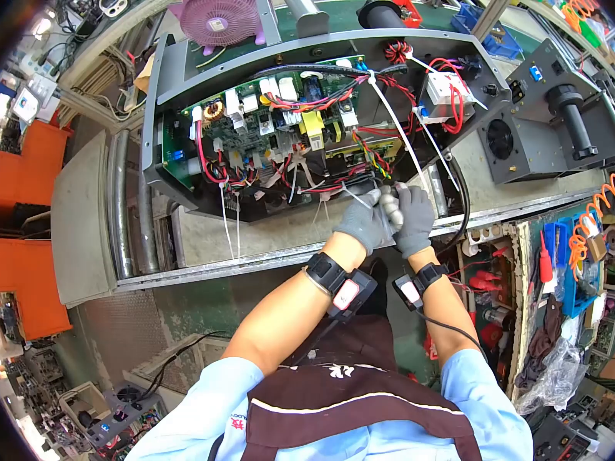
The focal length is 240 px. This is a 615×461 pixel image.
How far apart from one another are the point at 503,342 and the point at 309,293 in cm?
120.0

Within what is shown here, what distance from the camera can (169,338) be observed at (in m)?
1.418

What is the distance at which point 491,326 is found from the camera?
833 millimetres

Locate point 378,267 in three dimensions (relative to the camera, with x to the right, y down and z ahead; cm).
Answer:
(39.2, 20.4, 125.1)

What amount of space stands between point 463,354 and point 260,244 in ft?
1.637

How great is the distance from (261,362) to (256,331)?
4.1 centimetres

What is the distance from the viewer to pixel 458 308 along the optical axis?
1.089 feet

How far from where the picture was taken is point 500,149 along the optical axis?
17.80 inches

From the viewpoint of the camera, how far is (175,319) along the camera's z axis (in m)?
1.409

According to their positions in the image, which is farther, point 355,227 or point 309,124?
point 355,227

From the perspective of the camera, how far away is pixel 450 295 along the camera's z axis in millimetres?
351

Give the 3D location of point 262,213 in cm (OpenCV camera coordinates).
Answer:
(-10.9, -4.2, 56.1)

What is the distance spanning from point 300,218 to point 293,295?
0.986 feet

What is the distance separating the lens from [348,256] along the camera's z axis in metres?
0.316

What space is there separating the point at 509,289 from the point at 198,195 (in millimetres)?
1176

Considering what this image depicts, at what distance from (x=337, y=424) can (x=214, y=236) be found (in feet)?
1.757

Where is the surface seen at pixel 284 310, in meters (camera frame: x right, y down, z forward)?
(-0.029, 0.101, 0.287)

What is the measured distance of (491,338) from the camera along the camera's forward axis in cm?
79.4

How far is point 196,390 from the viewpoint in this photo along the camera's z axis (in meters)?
0.193
